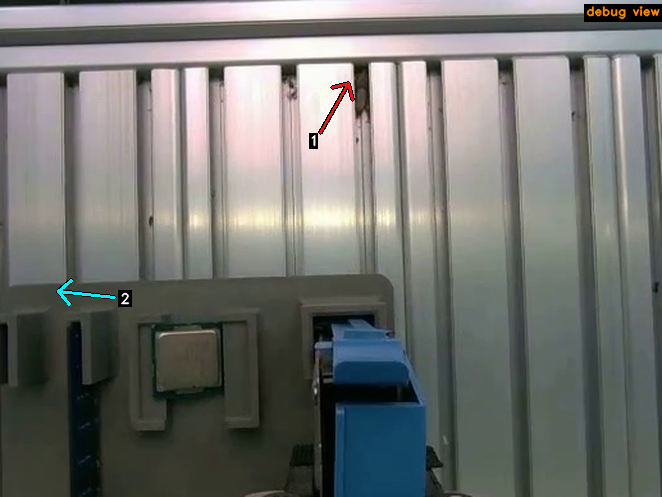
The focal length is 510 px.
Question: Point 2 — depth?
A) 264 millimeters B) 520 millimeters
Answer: A)

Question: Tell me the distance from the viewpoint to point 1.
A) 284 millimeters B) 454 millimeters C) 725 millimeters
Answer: A)

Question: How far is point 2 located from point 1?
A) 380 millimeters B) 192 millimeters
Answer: B)

